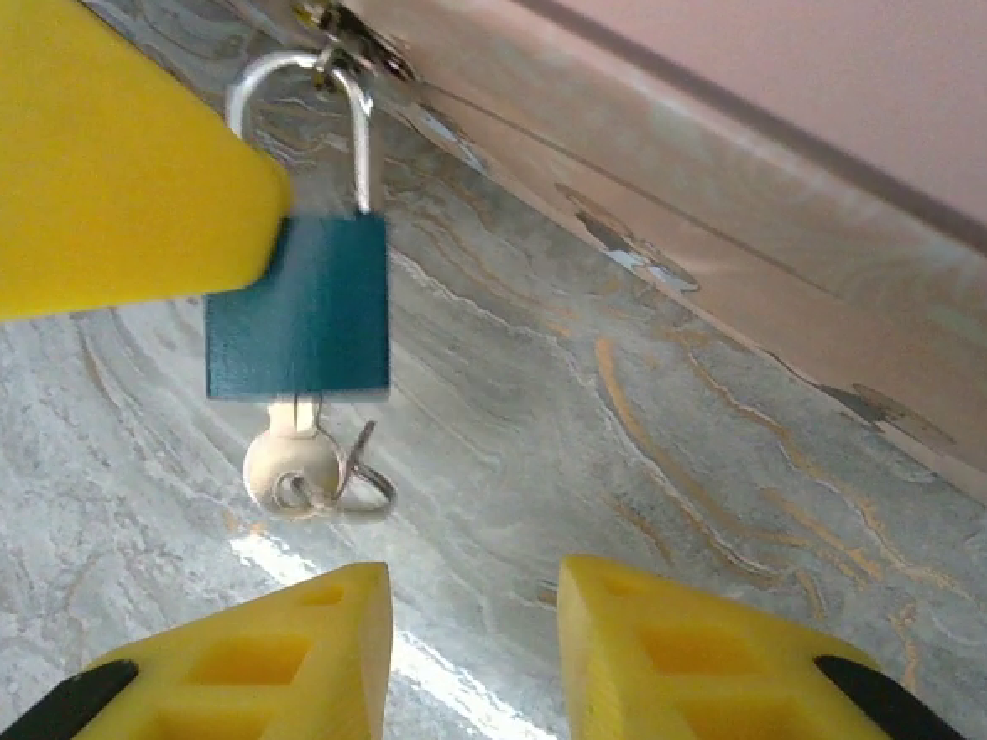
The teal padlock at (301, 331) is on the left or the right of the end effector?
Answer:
left
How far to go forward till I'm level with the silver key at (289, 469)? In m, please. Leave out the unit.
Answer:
0.01
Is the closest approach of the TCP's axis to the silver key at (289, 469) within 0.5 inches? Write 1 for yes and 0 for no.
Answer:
0
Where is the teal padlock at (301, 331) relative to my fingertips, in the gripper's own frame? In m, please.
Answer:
0.02 left / 0.04 up / 0.01 forward
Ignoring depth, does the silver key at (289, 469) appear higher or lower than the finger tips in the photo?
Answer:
higher
